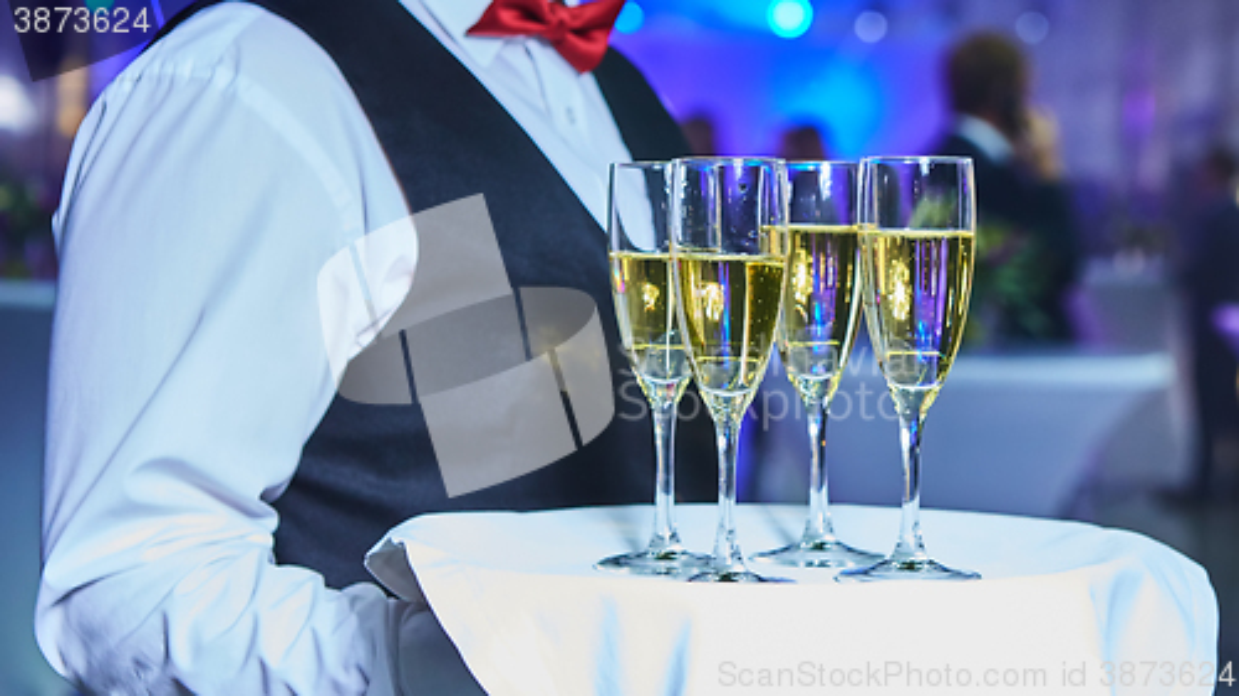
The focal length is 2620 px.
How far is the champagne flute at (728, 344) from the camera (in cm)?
137.9
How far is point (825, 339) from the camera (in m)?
1.462
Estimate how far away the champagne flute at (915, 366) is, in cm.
141.5
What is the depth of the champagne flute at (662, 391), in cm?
142.5
